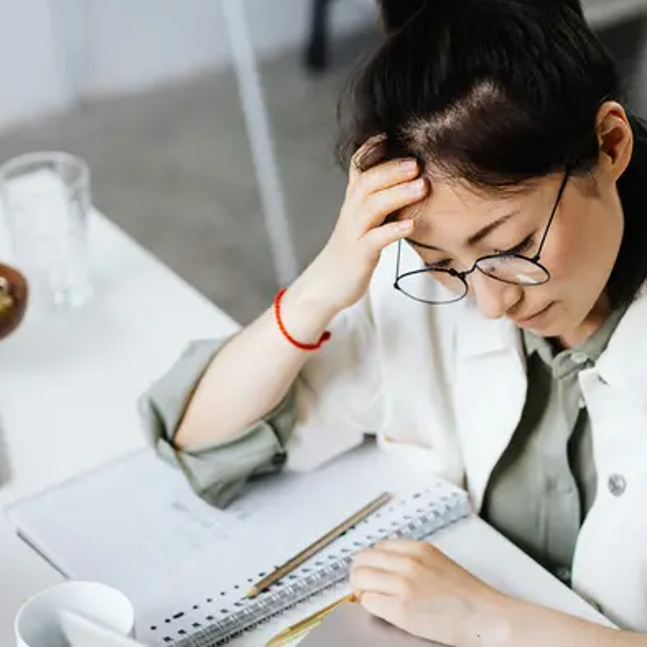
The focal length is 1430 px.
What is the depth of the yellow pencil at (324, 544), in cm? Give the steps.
Opposite edges: (245, 597), (389, 494)
Actual span parallel to the image plane ≈ 13.9 cm
Span in the image = √((389 - 245)² + (597 - 494)²) = 177 px
Depth = focal length · actual span / span in the image = 1430 · 13.9 / 177 = 112.3 cm
